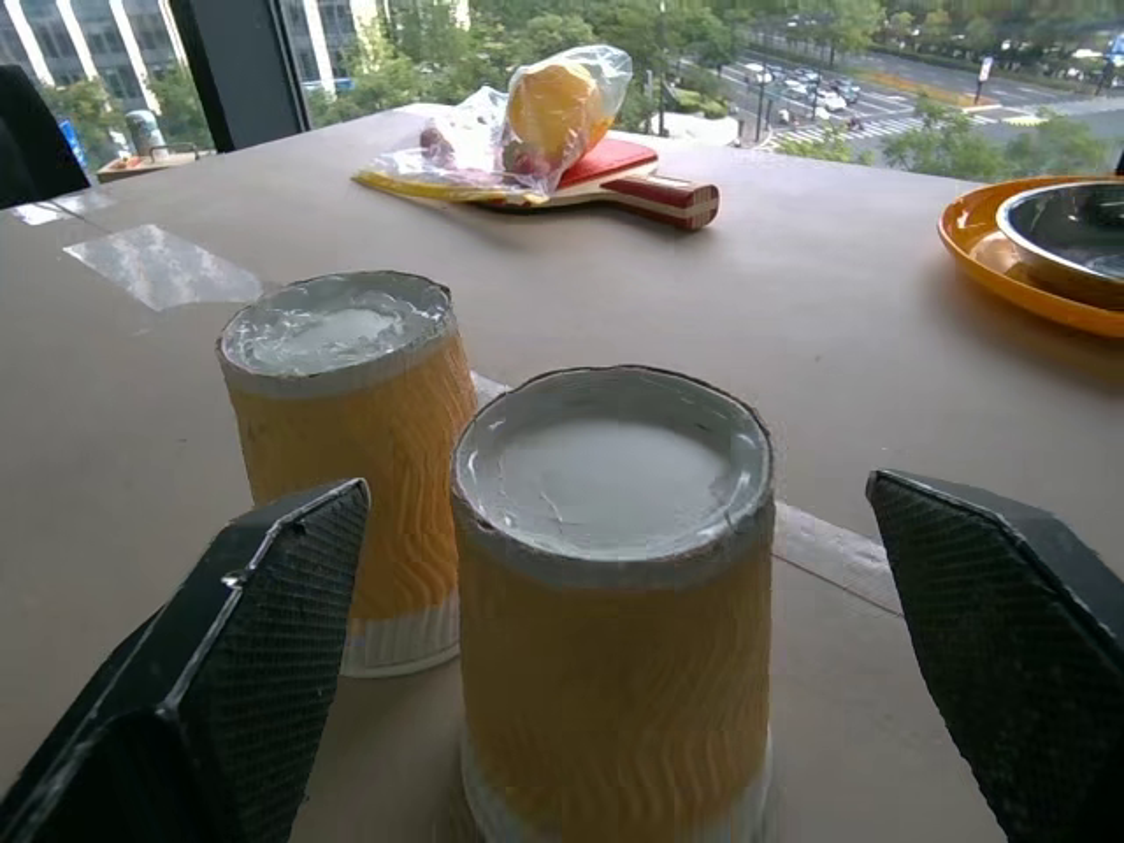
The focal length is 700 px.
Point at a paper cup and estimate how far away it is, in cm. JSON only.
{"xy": [345, 369], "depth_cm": 15.3}
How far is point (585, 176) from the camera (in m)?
0.52
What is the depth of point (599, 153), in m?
0.56
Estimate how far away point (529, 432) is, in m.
0.13
